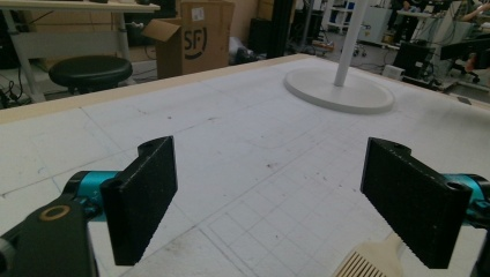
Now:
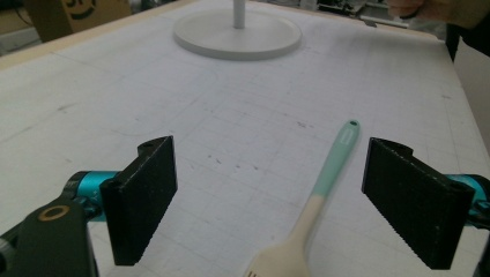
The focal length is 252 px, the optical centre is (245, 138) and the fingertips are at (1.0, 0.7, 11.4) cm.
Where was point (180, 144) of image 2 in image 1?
[295, 160]
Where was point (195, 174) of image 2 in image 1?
[308, 183]
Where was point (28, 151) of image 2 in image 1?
[194, 141]
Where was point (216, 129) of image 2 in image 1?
[322, 156]
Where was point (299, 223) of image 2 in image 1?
[392, 235]
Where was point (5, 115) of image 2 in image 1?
[177, 116]
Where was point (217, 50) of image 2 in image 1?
[321, 99]
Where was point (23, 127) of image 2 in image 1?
[189, 125]
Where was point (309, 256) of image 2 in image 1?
[401, 258]
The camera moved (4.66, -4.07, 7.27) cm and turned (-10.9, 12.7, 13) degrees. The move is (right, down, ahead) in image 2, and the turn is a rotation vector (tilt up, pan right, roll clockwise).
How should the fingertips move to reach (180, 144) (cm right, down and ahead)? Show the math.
Same point in image 1: (295, 160)
Lens distortion: small
With the camera's turn undone = (295, 160) rotated by (10.9, -12.7, -13) degrees = (237, 107)
Disparity in x = 237 − 180 = 57 px
Pixels from centre = 237 − 245 = -8 px
Depth = (focal length × move right − pixels from centre × move ahead) ÷ disparity = (252 × 4.66 − (-8) × 7.27) ÷ 57 = (1174.32 − (-58.16)) ÷ 57 = 1232.48 ÷ 57 = 21.6 cm
Right of the camera = (x − centre x) × depth ÷ focal length = (180 − 245) × 21.6 ÷ 252 = -5.6 cm
Down from the camera = (y − centre y) × depth ÷ focal length = (144 − 138) × 21.6 ÷ 252 = 0.5 cm
From the fingertips = (right, down, depth) − fingertips = (-5.6, 0.5, 21.6) − (1.0, 0.7, 11.4) = (-6.6, -0.2, 10.2) cm
Between the fingers? no
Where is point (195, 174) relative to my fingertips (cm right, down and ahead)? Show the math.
Same point in image 1: (308, 183)
Lens distortion: small
With the camera's turn undone = (308, 183) rotated by (10.9, -12.7, -13) degrees = (254, 126)
Disparity in x = 254 − 195 = 59 px
Pixels from centre = 254 − 245 = 9 px
Depth = (focal length × move right − pixels from centre × move ahead) ÷ disparity = (252 × 4.66 − 9 × 7.27) ÷ 59 = (1174.32 − 65.43) ÷ 59 = 1108.89 ÷ 59 = 18.8 cm
Right of the camera = (x − centre x) × depth ÷ focal length = (195 − 245) × 18.8 ÷ 252 = -3.7 cm
Down from the camera = (y − centre y) × depth ÷ focal length = (174 − 138) × 18.8 ÷ 252 = 2.7 cm
From the fingertips = (right, down, depth) − fingertips = (-3.7, 2.7, 18.8) − (1.0, 0.7, 11.4) = (-4.7, 2.0, 7.4) cm
Between the fingers? no
